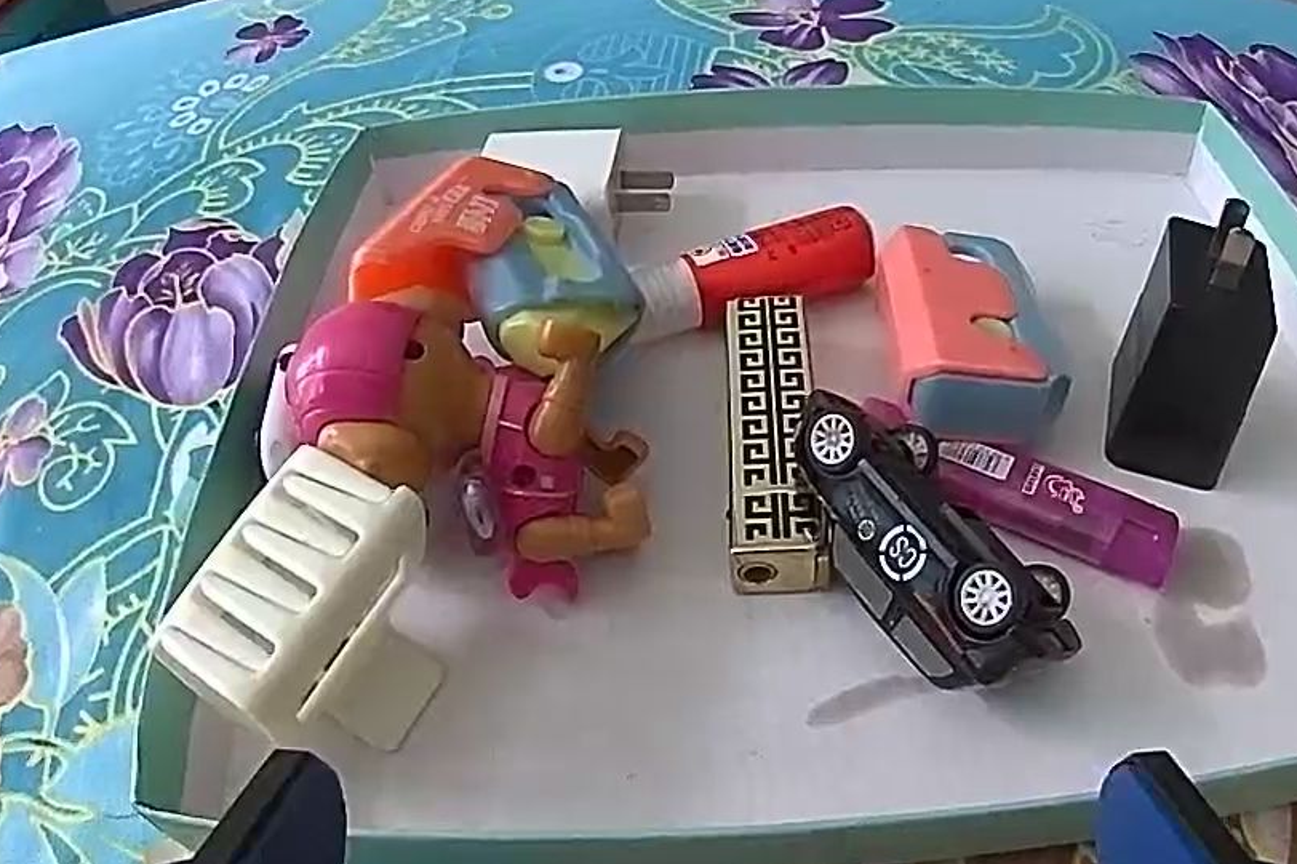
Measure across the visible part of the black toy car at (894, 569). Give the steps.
Real size ≈ 2.7 cm
Opposite edges: (859, 603), (960, 508)
Apparent size = √((960 − 859)² + (603 − 508)²) = 139 px
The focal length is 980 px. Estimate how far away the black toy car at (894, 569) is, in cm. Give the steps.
Depth = focal length × real size ÷ apparent size = 980 × 2.7 ÷ 139 = 19.0 cm
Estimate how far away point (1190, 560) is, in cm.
20.8
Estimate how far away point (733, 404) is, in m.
0.222
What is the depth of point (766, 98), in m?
0.292
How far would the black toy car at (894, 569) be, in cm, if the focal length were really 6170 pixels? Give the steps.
Depth = focal length × real size ÷ apparent size = 6170 × 2.7 ÷ 139 = 119.8 cm
